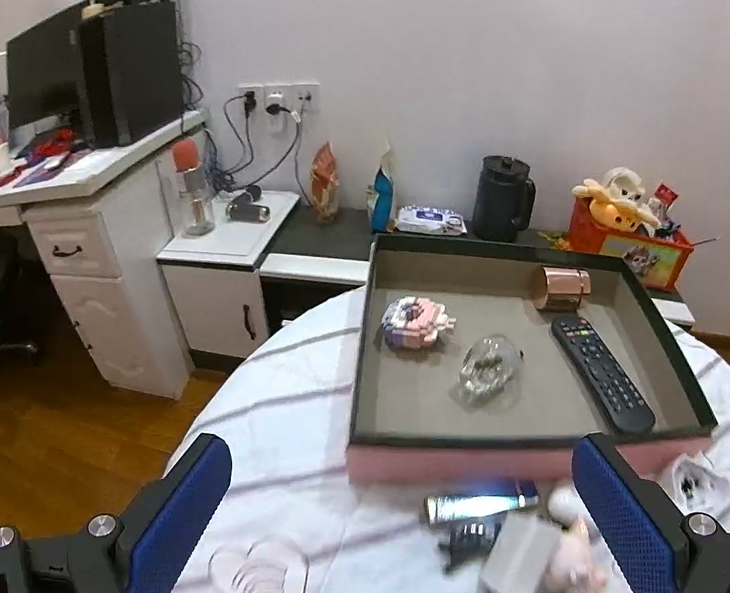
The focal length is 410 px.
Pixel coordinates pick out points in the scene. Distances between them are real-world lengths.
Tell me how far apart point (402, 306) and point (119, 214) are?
795mm

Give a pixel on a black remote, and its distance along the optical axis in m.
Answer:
[603, 373], 0.317 m

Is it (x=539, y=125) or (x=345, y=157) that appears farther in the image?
(x=345, y=157)

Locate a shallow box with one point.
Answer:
[365,347]

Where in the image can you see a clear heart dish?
(261, 575)

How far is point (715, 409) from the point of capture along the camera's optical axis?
28.9 centimetres

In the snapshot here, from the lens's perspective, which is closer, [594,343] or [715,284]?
[594,343]

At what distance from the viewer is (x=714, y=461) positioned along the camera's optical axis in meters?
0.246

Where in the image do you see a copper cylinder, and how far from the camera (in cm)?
[563,288], 38.0 cm

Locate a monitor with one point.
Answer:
(46, 72)

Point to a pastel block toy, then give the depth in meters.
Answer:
[416, 323], 0.350 meters

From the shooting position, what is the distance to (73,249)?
2.717 feet

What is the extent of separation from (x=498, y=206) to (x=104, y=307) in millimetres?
1081

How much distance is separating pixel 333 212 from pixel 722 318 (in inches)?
63.04

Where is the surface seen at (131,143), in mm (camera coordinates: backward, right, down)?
(-878, -595, -391)

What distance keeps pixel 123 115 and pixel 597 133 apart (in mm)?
1267

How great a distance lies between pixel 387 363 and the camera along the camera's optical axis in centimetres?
35.2

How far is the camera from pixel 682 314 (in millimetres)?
885

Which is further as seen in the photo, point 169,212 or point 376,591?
point 169,212

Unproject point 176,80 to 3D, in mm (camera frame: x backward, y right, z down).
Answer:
(-985, -552, -623)

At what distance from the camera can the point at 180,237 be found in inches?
42.14

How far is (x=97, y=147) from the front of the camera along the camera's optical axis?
874 mm

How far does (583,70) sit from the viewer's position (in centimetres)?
88.8
